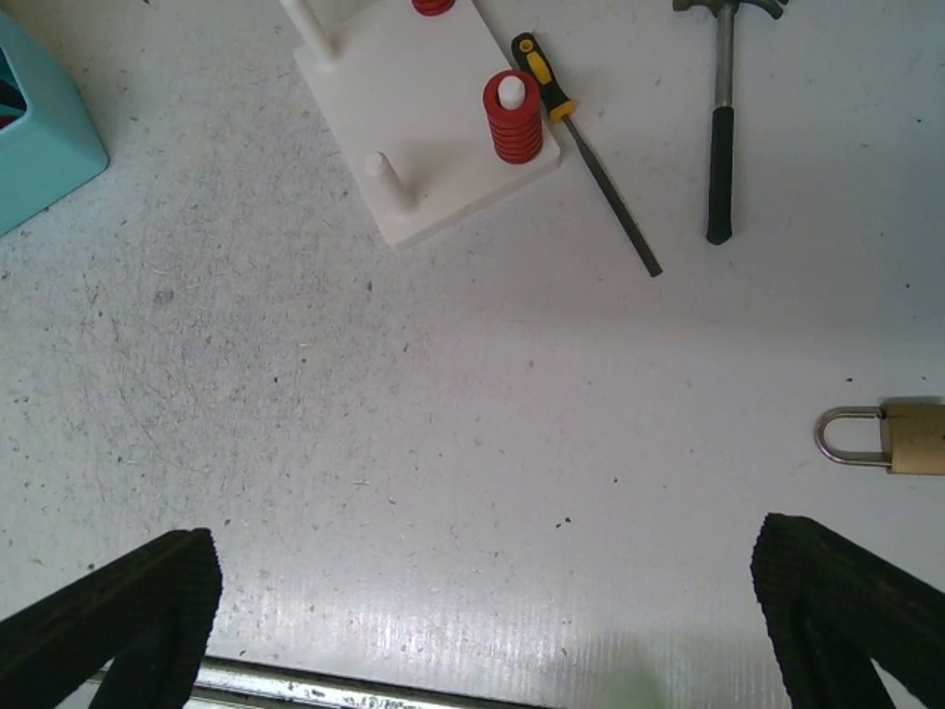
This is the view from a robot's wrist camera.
1. What left-right and up-down translation of the end effector aligns it with the slim white peg at [378, 169], leaving depth alone?
5.2 centimeters left and 2.3 centimeters up
2. To center the gripper on the teal bin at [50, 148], go left or right?
Left
3. From the gripper's perspective, how far above or below its aim is the teal bin?
2.6 centimeters up
4. What's the depth to the slim white peg at [378, 169]?
29.8 centimeters
5. Along the approach direction, how far must the gripper still advance to reach the teal bin?
30.3 centimeters
